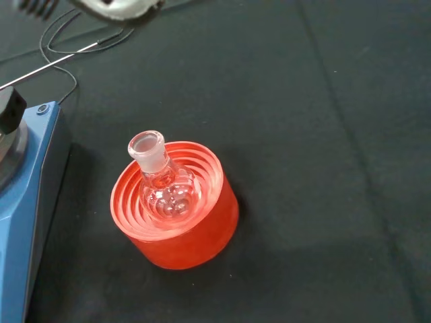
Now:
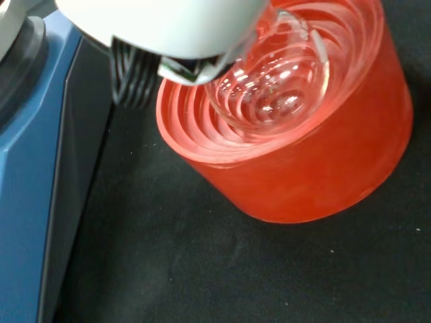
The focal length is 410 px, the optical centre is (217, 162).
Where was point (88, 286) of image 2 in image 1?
[48, 302]
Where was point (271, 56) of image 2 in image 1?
[174, 187]
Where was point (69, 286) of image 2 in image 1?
[34, 302]
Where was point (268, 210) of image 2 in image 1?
[165, 262]
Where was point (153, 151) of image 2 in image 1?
[95, 217]
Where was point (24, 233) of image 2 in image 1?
[17, 268]
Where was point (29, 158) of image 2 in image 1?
[21, 221]
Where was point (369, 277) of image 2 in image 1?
[208, 297]
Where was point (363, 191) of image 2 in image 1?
[211, 255]
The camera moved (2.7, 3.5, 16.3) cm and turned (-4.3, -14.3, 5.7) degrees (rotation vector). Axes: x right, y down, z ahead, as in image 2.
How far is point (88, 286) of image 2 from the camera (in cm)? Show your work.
In image 1: (48, 302)
Lens distortion: small
Corrected for the turn = (48, 302) rotated by (4.3, 14.3, -5.7) degrees = (173, 271)
Disparity in x = 173 − 88 = 85 px
Pixels from centre = 173 − 217 = -44 px
Depth = (focal length × move right − pixels from centre × move ahead) ÷ disparity = (410 × 2.7 − (-44) × 16.3) ÷ 85 = (1107 − (-717.2)) ÷ 85 = 1824.2 ÷ 85 = 21.5 cm
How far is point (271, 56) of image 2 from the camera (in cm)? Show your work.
In image 1: (174, 187)
Lens distortion: small
Corrected for the turn = (174, 187) rotated by (4.3, 14.3, -5.7) degrees = (278, 155)
Disparity in y = 155 − 56 = 99 px
Pixels from centre = 155 − 162 = -7 px
Depth = (focal length × move down − pixels from centre × move ahead) ÷ disparity = (410 × 3.5 − (-7) × 16.3) ÷ 99 = (1435 − (-114.1)) ÷ 99 = 1549.1 ÷ 99 = 15.6 cm
